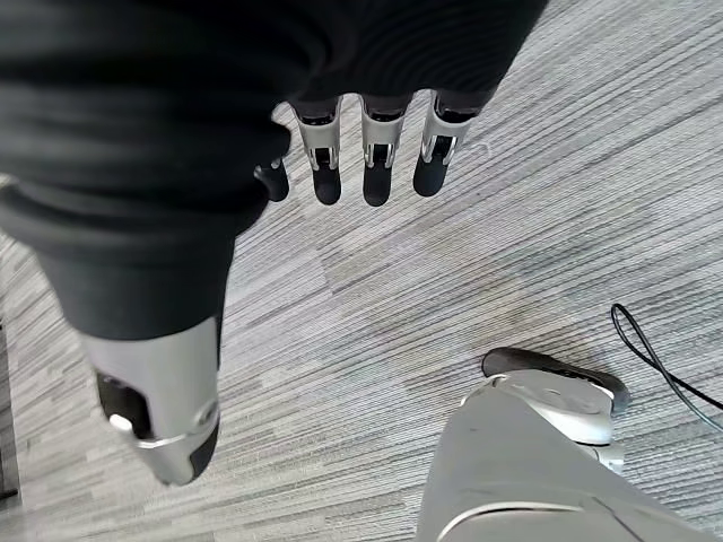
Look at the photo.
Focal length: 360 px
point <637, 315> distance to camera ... 50 cm
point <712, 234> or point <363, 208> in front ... point <712, 234>
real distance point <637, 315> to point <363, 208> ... 46 cm
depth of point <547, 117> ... 55 cm
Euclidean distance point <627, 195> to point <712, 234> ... 11 cm
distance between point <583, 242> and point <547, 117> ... 20 cm
